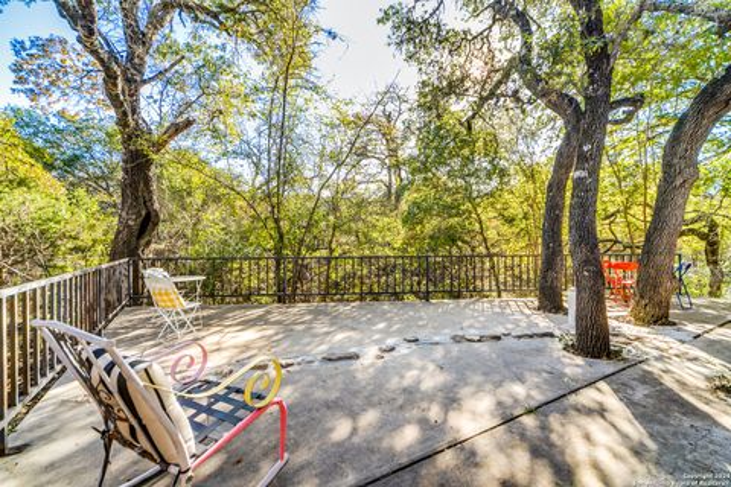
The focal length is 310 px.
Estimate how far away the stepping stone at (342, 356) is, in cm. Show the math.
Opposite edges: (321, 358), (360, 355)
Real size ~ 39.6 cm
Size in pixels = sqrt((360 - 321)**2 + (358 - 355)**2) = 39 px
Distance from the camera = focal length * real size / size in pixels = 310 * 39.6 / 39 = 314.8 cm
